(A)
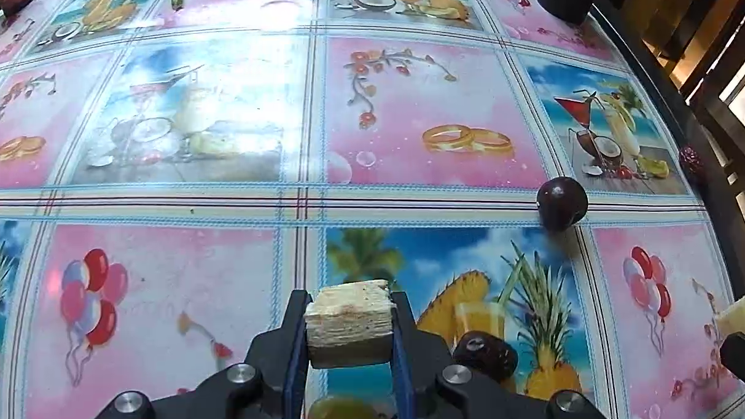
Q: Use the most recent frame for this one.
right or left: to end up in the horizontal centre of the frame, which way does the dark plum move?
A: Left.
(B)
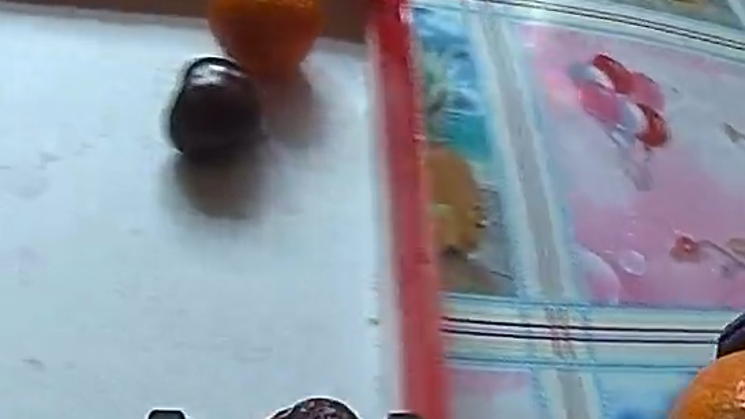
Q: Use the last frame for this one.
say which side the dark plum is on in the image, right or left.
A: Left.
